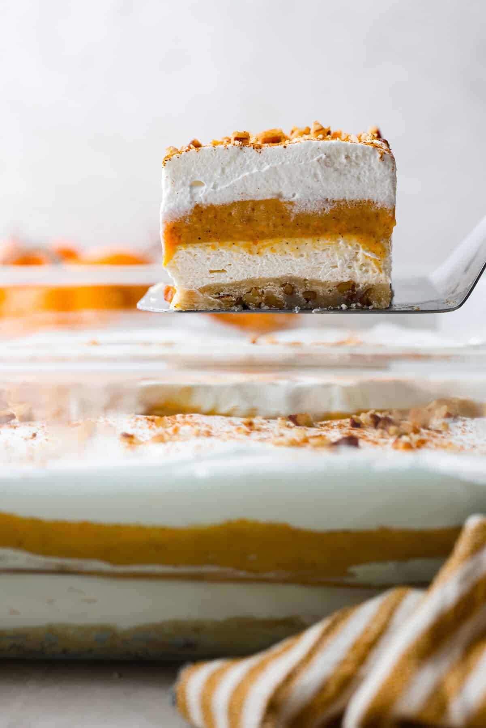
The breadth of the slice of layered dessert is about 71 millimeters.
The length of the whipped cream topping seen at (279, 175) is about 69 millimeters.
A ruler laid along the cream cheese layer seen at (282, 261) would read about 68 millimeters.
